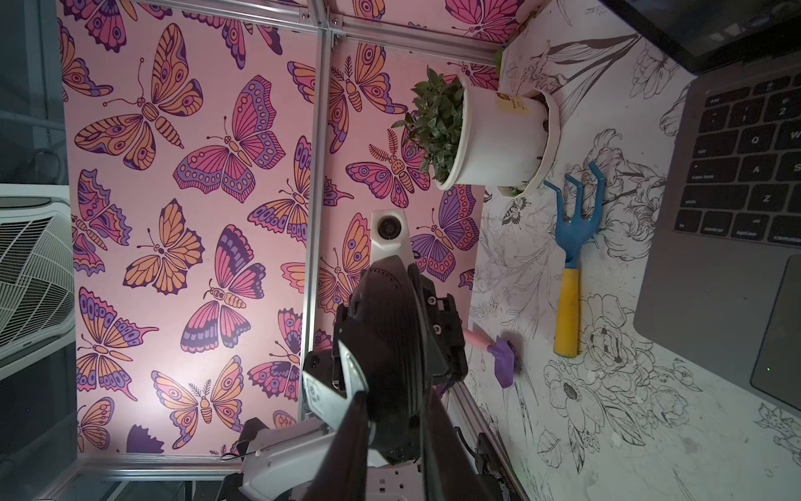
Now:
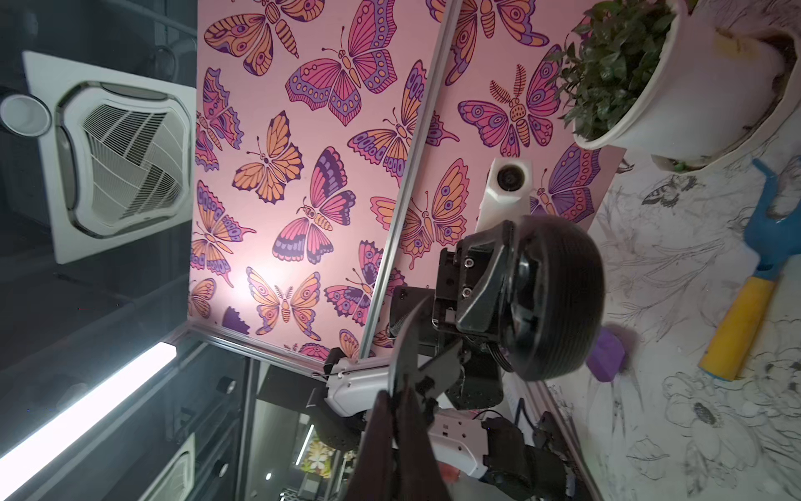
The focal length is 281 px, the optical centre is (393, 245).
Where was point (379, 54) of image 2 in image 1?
[264, 136]
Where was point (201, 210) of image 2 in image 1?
[86, 320]
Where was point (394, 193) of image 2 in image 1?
[302, 257]
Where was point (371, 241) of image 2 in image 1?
[290, 308]
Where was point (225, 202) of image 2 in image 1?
[117, 304]
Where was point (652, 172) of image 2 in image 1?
[501, 198]
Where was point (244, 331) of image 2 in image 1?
[157, 450]
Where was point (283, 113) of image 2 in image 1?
[174, 201]
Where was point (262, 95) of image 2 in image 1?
[148, 188]
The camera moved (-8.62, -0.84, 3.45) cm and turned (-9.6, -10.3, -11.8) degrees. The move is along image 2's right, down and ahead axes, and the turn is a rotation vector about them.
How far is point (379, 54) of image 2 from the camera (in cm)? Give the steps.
In image 1: (264, 136)
Lens distortion: small, but non-square pixels can throw off triangulation
Estimated depth ≈ 59.5 cm
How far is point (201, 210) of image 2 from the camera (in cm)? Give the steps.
In image 1: (86, 320)
Lens distortion: small
With the camera's turn undone = (86, 320) rotated by (9.6, 10.3, 11.8) degrees = (179, 215)
Shift in x = 179 − 201 = -22 px
Pixels from centre = 179 − 393 = -214 px
Depth = (focal length × move right − pixels from centre × move ahead) ÷ shift = (281 × (-8.62) − (-214) × 3.45) ÷ (-22) = (-2422.22 − (-738.3)) ÷ (-22) = -1683.92 ÷ (-22) = 76.5 cm
